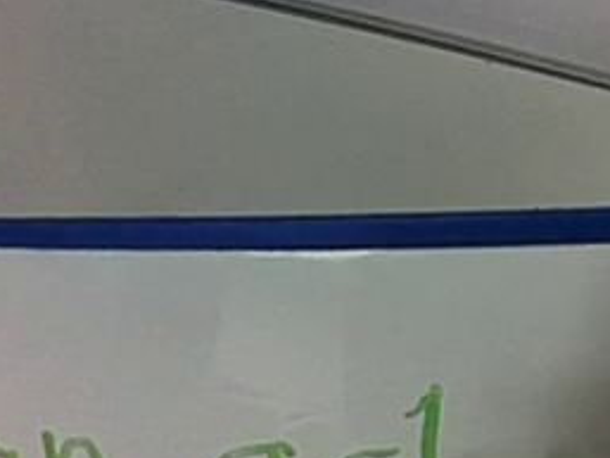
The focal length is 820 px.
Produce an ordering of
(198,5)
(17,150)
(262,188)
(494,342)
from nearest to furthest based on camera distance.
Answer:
(494,342)
(262,188)
(17,150)
(198,5)

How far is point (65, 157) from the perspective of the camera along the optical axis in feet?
1.676

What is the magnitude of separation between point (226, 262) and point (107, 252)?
2.3cm

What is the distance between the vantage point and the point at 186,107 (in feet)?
1.745

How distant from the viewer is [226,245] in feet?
0.466

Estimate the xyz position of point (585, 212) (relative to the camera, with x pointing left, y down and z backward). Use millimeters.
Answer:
(-45, -2, -127)

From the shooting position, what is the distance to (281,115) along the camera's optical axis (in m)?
0.511

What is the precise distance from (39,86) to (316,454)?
0.501m

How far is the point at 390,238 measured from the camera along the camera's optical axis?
135 millimetres

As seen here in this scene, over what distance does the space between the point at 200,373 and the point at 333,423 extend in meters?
0.026

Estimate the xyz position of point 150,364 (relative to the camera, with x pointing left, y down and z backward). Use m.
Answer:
(0.029, 0.025, -0.149)

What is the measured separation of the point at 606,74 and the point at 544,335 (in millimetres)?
433

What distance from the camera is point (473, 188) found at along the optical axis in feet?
1.414

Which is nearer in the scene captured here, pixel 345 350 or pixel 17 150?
pixel 345 350

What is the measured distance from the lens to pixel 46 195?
19.07 inches

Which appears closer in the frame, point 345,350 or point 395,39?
point 345,350

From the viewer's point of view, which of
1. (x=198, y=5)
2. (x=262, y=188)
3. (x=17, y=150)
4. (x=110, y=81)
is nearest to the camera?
(x=262, y=188)

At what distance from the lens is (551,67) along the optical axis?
539 mm

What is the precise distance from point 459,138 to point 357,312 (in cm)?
34.3

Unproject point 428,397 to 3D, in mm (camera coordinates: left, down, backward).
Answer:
(-21, 29, -138)

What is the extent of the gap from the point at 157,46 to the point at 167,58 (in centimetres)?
2.3

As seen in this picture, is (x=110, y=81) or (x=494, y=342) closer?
(x=494, y=342)

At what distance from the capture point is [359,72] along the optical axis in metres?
0.532
